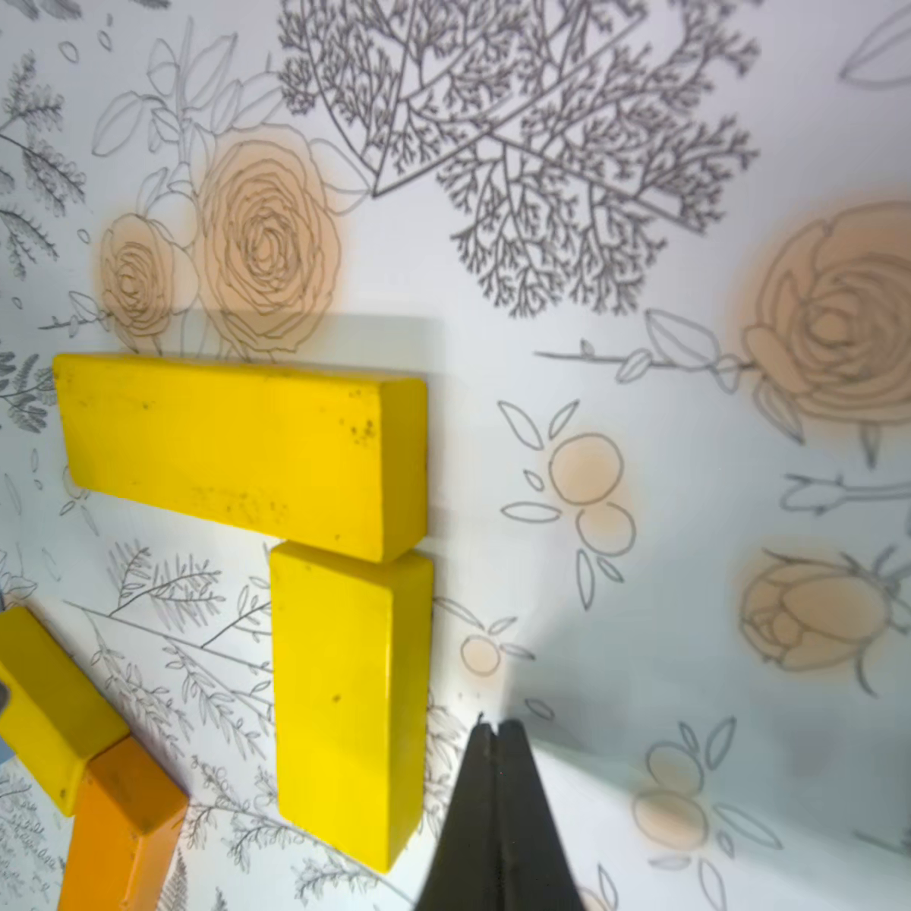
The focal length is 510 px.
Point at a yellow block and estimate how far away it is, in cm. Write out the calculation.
Position in the image: (277, 450)
Edge pixels: (233, 525), (245, 365)
Apparent span = √((245 - 233)² + (525 - 365)²) = 160 px
Real span ≈ 3.0 cm
Depth = focal length · real span / apparent span = 510 · 3.0 / 160 = 9.6 cm
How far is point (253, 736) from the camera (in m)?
0.136
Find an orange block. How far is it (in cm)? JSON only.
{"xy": [130, 799], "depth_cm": 14.6}
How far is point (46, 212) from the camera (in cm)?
13.1
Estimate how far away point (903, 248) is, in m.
0.064
